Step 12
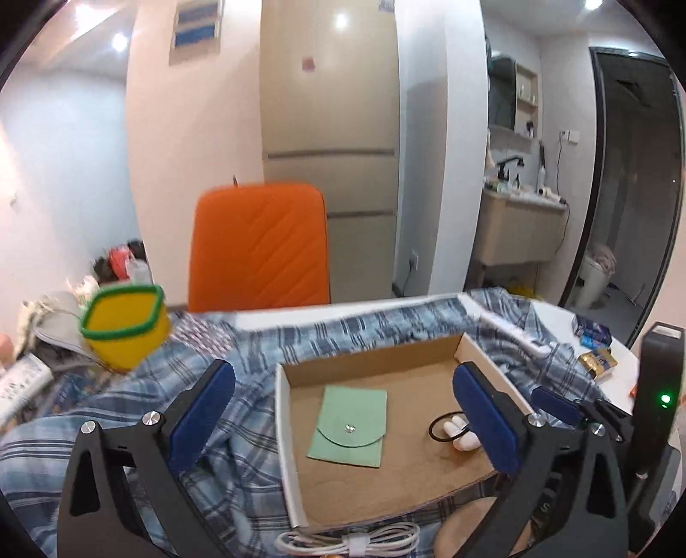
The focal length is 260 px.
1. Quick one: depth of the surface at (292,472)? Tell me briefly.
Approximately 18.1 cm.
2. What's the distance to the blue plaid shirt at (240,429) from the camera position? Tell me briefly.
I'd say 23.8 cm.
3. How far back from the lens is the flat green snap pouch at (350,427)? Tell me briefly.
24.2 cm.
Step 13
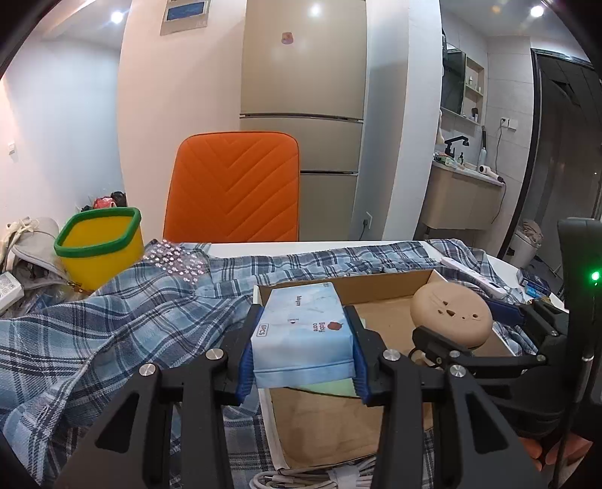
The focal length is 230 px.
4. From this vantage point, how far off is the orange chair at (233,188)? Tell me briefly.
Depth: 53.5 cm.
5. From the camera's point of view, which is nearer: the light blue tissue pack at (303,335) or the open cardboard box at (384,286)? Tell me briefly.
Looks like the light blue tissue pack.
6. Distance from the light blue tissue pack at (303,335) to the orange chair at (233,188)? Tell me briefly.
I'd say 51.0 cm.
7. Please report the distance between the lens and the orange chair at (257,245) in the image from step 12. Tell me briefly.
57.8 cm, roughly.
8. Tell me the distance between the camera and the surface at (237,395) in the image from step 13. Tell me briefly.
Maybe 6.0 cm.
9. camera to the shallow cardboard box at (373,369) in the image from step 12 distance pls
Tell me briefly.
Estimated at 31.0 cm.
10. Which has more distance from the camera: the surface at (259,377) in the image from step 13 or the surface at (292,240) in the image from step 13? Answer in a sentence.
The farther one is the surface at (292,240) in the image from step 13.
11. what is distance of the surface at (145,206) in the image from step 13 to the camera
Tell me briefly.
I'd say 138.4 cm.
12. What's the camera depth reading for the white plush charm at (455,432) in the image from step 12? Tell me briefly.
Somewhere near 21.8 cm.
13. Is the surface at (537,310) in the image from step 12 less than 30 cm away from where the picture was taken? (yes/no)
no
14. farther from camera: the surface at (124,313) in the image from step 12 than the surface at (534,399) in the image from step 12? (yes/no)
yes
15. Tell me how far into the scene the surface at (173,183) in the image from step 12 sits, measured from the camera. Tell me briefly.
Close to 122.5 cm.
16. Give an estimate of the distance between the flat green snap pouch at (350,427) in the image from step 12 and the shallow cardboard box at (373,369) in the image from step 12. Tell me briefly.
Just about 8.6 cm.
